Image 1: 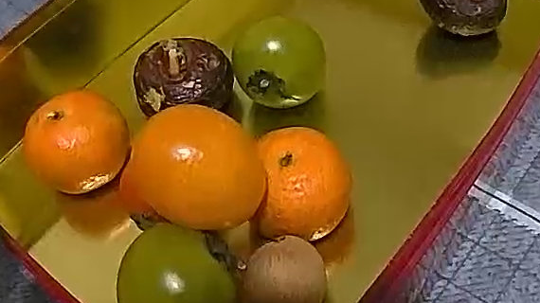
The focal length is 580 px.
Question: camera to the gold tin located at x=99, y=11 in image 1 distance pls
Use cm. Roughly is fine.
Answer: 24 centimeters

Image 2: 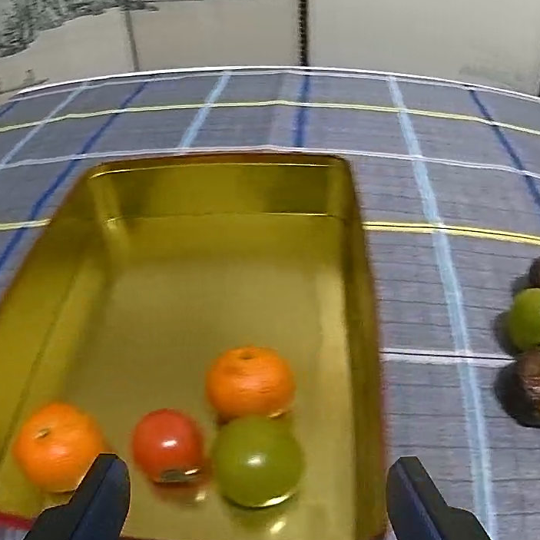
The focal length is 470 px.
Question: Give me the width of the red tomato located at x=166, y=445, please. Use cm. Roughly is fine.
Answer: 3 centimeters

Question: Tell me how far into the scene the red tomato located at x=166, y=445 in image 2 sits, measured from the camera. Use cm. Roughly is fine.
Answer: 18 centimeters

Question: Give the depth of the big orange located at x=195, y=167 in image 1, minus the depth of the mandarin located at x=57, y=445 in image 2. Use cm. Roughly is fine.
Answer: -3 centimeters

